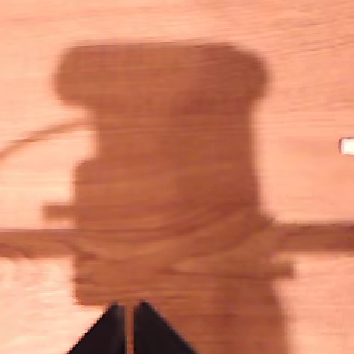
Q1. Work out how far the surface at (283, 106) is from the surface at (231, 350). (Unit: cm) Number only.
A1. 12.0

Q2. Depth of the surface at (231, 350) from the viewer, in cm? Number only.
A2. 32.1

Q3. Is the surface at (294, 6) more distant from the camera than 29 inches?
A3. No

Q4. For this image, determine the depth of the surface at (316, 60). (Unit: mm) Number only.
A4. 341

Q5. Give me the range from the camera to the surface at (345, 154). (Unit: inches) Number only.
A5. 13.2

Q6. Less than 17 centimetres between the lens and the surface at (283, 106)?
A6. No

